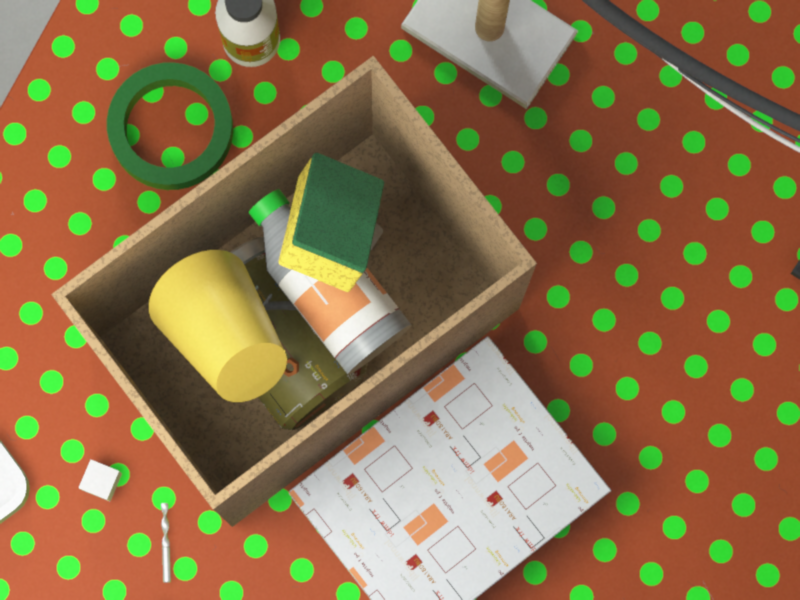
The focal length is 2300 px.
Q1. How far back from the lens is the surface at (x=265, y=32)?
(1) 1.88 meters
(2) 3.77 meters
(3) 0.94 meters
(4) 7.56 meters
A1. 1

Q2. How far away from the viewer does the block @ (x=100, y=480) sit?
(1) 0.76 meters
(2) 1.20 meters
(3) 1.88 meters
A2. 3

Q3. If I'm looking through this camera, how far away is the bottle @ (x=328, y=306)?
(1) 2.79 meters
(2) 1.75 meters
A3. 2

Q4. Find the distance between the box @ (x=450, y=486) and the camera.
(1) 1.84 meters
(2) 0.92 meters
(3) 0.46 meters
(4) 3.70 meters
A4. 1

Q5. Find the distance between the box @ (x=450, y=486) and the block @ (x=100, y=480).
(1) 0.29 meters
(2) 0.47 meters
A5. 1

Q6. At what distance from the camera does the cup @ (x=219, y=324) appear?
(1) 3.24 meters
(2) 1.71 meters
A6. 2

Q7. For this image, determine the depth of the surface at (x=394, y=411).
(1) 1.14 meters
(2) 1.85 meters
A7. 2

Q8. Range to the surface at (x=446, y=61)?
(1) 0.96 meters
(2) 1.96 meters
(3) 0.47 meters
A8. 2

